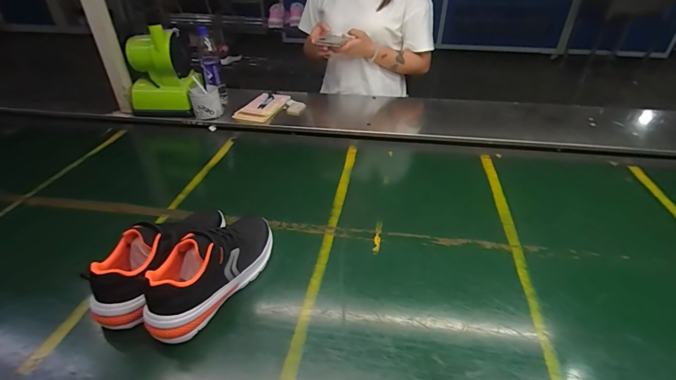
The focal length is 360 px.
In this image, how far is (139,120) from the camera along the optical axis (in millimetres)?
1017

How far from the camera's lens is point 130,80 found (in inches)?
40.09

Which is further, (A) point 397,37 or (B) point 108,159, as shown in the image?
(A) point 397,37

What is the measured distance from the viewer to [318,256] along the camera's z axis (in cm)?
64.2

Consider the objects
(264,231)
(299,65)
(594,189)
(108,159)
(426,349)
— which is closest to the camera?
(426,349)

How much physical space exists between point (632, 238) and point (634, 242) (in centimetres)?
1.1

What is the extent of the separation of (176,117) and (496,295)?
92.4 centimetres

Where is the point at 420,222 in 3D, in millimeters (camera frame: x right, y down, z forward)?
(184, 74, 803)

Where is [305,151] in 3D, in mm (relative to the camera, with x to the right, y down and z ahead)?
(-91, -107, 1003)

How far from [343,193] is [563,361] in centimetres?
48.7

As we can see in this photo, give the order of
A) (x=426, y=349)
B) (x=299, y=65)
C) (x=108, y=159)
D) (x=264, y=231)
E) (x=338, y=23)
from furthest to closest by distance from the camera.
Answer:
1. (x=299, y=65)
2. (x=338, y=23)
3. (x=108, y=159)
4. (x=264, y=231)
5. (x=426, y=349)

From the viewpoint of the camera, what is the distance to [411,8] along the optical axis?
43.35 inches

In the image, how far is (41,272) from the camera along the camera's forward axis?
645mm

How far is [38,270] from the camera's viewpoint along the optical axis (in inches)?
25.44

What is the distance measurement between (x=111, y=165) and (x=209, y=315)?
58.8cm

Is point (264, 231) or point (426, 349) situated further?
point (264, 231)

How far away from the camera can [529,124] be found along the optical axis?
39.69 inches

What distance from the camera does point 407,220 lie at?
817 millimetres

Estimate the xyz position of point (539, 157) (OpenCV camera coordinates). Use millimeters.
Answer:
(512, -82, 908)

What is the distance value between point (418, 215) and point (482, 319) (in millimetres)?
316

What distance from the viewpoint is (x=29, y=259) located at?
2.179 ft

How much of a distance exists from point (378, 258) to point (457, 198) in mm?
287

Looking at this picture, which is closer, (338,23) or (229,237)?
(229,237)
